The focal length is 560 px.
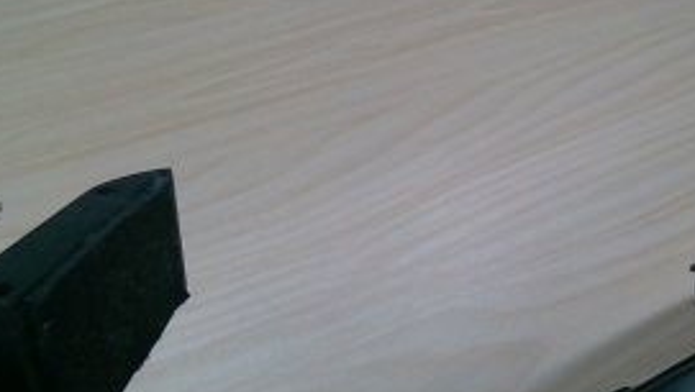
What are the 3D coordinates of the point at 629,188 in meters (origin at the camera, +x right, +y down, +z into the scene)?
(0.132, -0.004, 0.248)

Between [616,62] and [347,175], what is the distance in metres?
0.168

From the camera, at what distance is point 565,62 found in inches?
11.72

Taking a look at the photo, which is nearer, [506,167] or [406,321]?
[406,321]

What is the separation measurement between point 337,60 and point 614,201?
6.31 inches

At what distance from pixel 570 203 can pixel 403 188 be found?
0.076 metres

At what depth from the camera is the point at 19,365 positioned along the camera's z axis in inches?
2.57

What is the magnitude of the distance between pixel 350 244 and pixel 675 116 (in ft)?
0.600

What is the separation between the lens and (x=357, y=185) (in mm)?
256

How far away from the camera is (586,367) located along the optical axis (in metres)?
0.202

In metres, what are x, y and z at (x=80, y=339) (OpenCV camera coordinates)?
(-0.033, 0.018, 0.072)

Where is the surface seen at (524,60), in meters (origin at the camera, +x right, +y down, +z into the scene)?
(0.098, -0.075, 0.300)

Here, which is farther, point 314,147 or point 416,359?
point 314,147

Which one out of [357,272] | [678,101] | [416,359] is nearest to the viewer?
[416,359]

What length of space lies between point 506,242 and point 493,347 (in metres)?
0.048

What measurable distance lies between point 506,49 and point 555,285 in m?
0.146

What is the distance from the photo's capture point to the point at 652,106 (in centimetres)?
27.7

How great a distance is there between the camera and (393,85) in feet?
0.957

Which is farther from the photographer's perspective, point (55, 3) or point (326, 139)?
point (55, 3)

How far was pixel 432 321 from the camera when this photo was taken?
21.6 cm

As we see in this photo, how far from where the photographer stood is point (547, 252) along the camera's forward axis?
231 millimetres

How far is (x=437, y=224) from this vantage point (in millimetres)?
241

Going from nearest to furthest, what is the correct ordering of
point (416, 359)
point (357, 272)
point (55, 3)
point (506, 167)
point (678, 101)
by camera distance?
point (416, 359), point (357, 272), point (506, 167), point (678, 101), point (55, 3)
